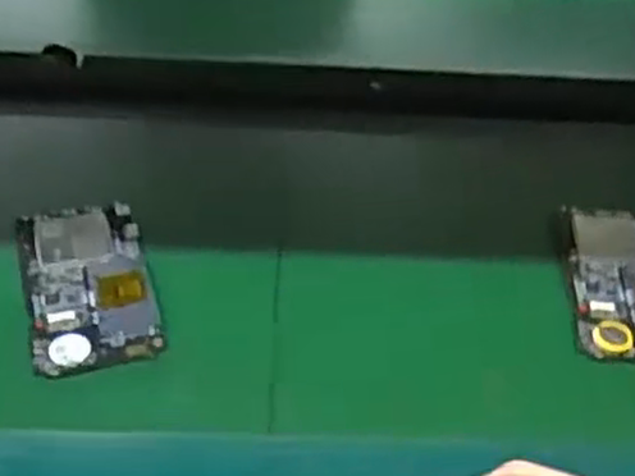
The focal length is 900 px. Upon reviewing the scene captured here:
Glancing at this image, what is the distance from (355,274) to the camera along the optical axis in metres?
0.53

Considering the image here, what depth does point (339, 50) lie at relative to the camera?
108.7 centimetres

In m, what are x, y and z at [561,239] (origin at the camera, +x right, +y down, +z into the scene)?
(0.152, 0.001, 0.557)

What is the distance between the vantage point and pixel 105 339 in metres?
0.48

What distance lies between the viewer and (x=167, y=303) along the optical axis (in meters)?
0.50

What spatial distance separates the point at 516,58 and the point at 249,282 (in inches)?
25.12

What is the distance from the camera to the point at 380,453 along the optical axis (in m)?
0.44

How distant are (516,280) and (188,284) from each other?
197 millimetres

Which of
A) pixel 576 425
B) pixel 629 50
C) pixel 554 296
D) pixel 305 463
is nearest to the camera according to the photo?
pixel 305 463

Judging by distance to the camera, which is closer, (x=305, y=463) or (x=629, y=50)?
(x=305, y=463)

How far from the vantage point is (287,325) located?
1.614 ft

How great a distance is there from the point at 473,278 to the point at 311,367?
130 millimetres

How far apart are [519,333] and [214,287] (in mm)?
175

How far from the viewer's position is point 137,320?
488mm

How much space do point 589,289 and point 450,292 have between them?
80 mm

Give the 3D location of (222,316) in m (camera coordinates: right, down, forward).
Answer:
(-0.052, 0.043, 0.491)

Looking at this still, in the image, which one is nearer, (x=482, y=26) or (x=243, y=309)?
(x=243, y=309)

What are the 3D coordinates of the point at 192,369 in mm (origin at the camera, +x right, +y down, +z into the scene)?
(-64, 68, 468)

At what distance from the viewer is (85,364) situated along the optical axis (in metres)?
0.47

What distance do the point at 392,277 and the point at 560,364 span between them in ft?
0.36

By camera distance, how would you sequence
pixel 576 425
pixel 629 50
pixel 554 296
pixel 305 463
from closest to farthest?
pixel 305 463 < pixel 576 425 < pixel 554 296 < pixel 629 50

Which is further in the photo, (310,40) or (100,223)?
(310,40)

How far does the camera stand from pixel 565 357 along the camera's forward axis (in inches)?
19.83
